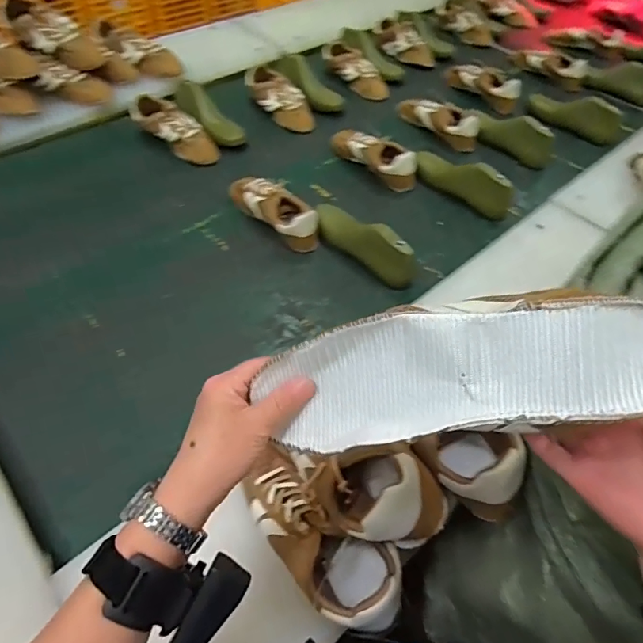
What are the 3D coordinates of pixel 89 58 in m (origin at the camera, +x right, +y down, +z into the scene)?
(-0.520, -0.590, 1.038)

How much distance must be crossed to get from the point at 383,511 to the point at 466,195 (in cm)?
72.2

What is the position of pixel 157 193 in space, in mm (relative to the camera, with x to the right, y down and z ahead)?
(-340, -266, 961)

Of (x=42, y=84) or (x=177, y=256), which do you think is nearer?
(x=177, y=256)

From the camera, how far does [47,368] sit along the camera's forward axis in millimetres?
677

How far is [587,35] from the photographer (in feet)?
4.682

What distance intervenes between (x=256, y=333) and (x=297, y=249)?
0.202 meters

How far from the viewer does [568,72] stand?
4.208 feet

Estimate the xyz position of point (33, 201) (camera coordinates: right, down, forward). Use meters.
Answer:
(-0.554, -0.231, 0.889)

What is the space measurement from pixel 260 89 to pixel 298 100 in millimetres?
102

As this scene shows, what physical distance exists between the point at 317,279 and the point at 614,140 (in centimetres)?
88.9

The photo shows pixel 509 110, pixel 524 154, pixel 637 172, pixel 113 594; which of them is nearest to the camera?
pixel 113 594

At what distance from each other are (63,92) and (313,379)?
1076 mm

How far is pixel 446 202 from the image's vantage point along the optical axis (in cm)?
96.0

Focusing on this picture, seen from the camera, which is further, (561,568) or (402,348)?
(561,568)

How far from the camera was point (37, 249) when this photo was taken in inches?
31.70

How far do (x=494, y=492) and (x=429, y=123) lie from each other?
93.1cm

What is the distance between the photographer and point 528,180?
1.077 meters

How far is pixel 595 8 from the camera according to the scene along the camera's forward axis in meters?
1.653

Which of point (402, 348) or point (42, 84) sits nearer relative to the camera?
point (402, 348)

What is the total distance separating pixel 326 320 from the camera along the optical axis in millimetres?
773

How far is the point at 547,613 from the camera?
1.480 feet

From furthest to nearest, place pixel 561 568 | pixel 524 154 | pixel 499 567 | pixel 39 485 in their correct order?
pixel 524 154 > pixel 39 485 > pixel 499 567 > pixel 561 568
